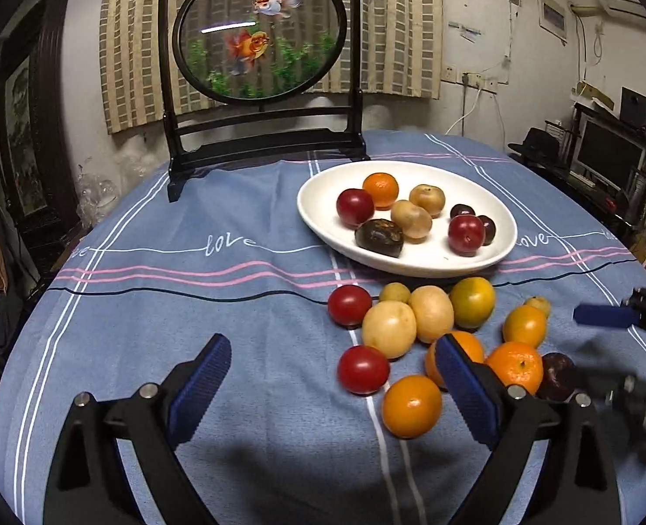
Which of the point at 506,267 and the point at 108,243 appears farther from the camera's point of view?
the point at 108,243

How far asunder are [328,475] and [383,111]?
47.95 inches

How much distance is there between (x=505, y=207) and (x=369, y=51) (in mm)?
935

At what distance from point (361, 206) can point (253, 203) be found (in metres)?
0.15

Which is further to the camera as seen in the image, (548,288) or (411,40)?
(411,40)

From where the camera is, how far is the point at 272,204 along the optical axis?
33.8 cm

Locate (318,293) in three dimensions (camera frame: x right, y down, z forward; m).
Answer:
(-0.004, 0.026, 0.224)

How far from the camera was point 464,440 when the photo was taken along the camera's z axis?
12.1 centimetres

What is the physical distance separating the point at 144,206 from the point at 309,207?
29.4 centimetres

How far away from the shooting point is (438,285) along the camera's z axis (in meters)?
0.23

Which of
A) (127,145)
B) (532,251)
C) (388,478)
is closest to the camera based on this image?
(388,478)

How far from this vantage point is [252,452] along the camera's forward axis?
4.80 inches

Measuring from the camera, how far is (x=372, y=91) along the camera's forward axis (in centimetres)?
92.3

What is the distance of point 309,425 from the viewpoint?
5.44 inches

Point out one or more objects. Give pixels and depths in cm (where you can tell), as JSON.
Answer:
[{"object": "black stand", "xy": [262, 45], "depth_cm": 33.8}, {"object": "monitor", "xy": [611, 154]}, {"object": "blue striped cloth", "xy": [179, 289], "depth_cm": 22.4}, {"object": "white plate", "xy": [323, 211], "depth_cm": 31.0}]

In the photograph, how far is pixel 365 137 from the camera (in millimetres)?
593

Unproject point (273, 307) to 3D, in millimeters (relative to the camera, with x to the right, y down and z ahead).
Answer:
(-39, 36, 209)

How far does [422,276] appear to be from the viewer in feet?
0.68
